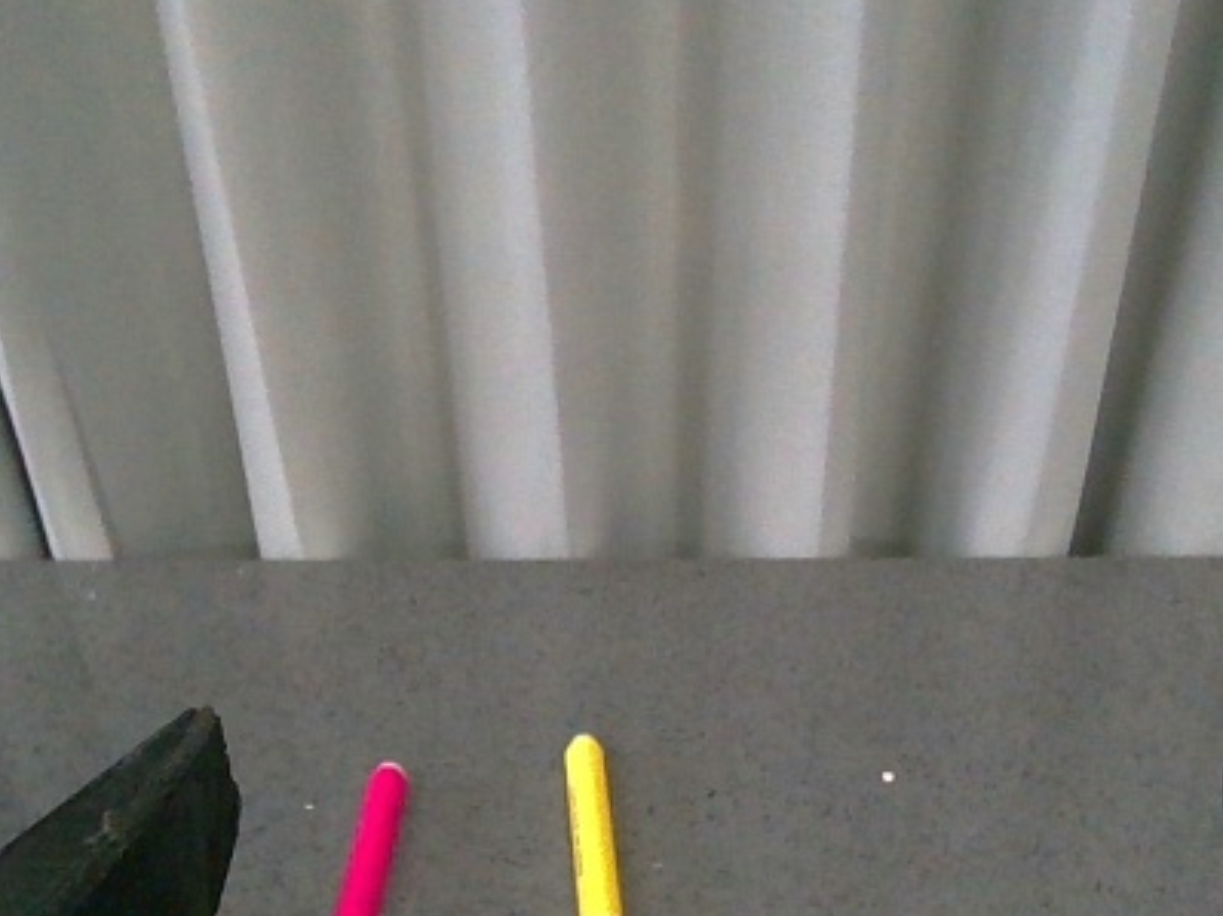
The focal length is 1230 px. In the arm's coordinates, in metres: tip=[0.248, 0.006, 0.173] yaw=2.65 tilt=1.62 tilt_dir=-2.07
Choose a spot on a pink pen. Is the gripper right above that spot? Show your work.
Pink pen: pixel (360, 905)
Going straight down, the gripper lands: below the picture
Offset right in the picture ≈ -0.107 m
Offset up in the picture ≈ 0.243 m
Picture right, in the arm's axes = (cos(yaw), sin(yaw)) = (cos(2.65), sin(2.65)) = (-0.882, 0.472)
Picture up, in the arm's axes = (-sin(yaw), cos(yaw)) = (-0.472, -0.882)
Move = offset right × picture right + offset up × picture up = -0.107 × (-0.882, 0.472) + 0.243 × (-0.472, -0.882) = (-0.020, -0.265) m
Target = tip + move = (0.248, 0.006) + (-0.020, -0.265) = (0.228, -0.259) m
Length of the move = √((-0.020)² + (-0.265)²) = 0.266 m
Lined up (within 0.02 m)? 0.266 ≥ 0.02, so no
